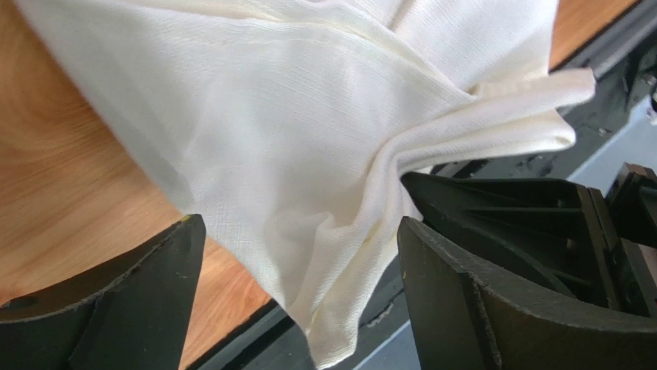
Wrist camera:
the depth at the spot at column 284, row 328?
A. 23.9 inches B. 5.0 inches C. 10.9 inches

C.

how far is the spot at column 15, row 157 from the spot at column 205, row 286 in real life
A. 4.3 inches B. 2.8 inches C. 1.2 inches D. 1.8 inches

A.

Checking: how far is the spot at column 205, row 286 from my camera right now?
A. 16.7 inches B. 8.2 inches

B.

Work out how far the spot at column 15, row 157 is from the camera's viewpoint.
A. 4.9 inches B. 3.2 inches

A.

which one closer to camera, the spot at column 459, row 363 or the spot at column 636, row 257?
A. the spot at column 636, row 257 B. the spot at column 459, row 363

B.

